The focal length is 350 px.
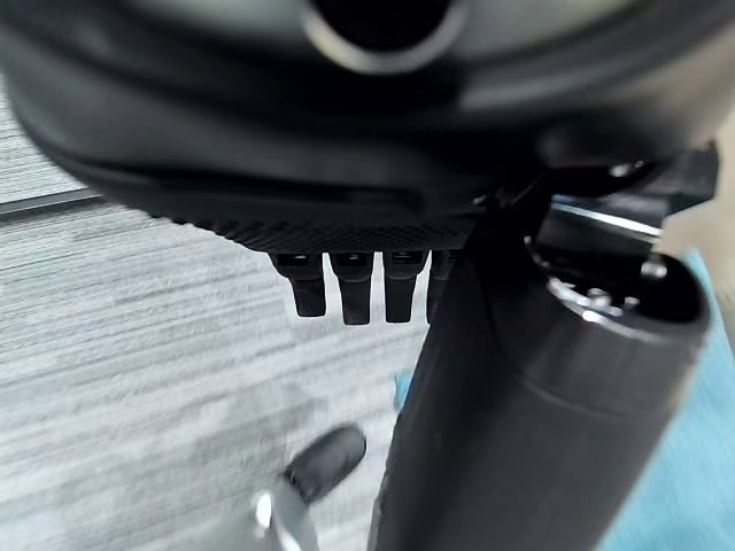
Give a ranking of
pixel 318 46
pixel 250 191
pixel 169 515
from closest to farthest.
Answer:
pixel 318 46 → pixel 250 191 → pixel 169 515

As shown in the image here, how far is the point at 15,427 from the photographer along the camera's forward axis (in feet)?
1.67

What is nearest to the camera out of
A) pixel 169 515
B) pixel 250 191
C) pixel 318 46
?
pixel 318 46

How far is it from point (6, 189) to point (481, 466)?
0.83 meters

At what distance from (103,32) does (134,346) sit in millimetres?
639

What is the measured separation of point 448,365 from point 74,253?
72.9cm

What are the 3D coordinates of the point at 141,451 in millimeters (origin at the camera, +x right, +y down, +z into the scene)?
(-365, 245, 523)

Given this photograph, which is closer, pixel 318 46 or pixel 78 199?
pixel 318 46

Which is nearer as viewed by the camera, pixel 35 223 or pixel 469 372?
pixel 469 372

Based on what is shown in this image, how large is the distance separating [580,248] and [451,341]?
0.096ft

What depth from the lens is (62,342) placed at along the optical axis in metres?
0.54

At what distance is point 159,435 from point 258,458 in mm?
154

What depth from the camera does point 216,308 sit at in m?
0.58

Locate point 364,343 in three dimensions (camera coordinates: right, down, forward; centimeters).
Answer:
(-3.4, 9.5, 59.9)

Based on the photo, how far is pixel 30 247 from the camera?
56.5cm

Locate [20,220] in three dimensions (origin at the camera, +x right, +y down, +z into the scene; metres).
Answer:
(-0.604, -0.113, 0.568)

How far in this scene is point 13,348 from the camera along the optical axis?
530mm

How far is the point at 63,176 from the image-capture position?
584 millimetres

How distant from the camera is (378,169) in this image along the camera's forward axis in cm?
5.7

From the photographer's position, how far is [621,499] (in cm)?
6.7

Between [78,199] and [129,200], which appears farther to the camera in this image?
[78,199]

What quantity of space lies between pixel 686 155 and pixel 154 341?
66.1cm

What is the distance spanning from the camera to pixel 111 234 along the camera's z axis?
58.4 centimetres
